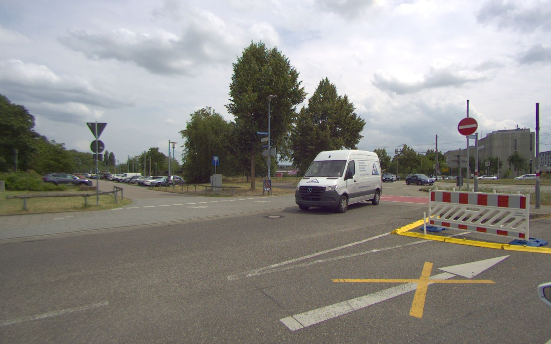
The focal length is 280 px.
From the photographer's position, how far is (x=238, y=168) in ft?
134

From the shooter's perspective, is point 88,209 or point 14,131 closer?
point 88,209

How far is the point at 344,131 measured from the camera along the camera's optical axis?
30.8 metres

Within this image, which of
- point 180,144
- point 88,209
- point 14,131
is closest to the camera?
point 88,209

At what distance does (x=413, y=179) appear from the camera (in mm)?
37691

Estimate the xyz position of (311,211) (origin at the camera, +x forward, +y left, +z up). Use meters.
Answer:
(10.92, -1.30, -1.40)

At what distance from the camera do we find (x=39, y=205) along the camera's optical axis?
1155 cm

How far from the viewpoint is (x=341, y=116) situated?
97.1 feet

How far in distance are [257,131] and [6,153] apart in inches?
2654

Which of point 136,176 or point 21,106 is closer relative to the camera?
point 136,176

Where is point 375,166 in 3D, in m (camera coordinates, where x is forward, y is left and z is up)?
(14.58, -5.04, 0.35)

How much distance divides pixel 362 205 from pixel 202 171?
123 ft

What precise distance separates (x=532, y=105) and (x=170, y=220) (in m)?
16.1

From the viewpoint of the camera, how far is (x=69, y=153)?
39.1m

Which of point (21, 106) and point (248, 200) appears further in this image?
point (21, 106)

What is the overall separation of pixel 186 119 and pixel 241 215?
37.7m

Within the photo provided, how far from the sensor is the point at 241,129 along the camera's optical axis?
22834 millimetres

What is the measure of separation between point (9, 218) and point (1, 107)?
231 feet

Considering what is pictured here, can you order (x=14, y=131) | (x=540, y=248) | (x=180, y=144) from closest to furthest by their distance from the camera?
1. (x=540, y=248)
2. (x=180, y=144)
3. (x=14, y=131)

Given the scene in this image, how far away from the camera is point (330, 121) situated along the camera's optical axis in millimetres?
30449

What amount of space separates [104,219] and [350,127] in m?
26.2

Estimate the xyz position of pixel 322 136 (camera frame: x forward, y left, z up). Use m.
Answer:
(28.91, -4.65, 3.75)

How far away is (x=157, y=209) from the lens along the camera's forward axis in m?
11.4
